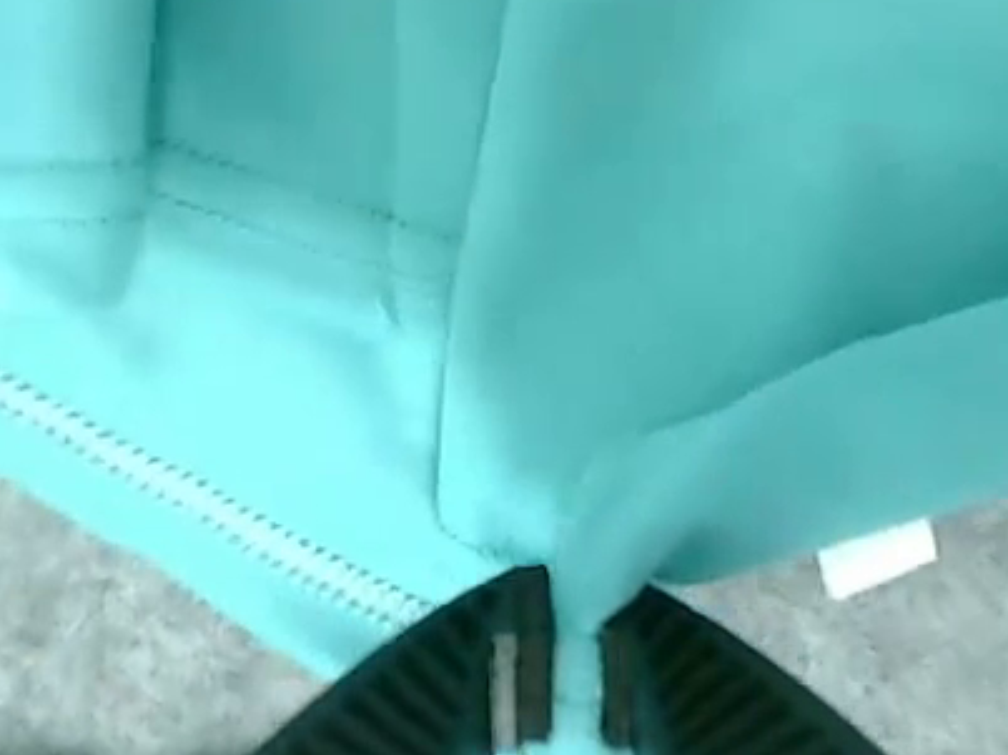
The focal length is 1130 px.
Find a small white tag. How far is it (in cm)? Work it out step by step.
Position in the image: (876, 558)
Opposite edges: (821, 578), (932, 540)
Size in the image = sqrt((932 - 821)^2 + (578 - 540)^2) = 117 px
Real size ≈ 1.8 cm
Depth = focal length * real size / size in the image = 1130 * 1.8 / 117 = 17.4 cm
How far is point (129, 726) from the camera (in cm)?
19.4
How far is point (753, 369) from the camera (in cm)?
14.8
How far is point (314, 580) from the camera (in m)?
0.16
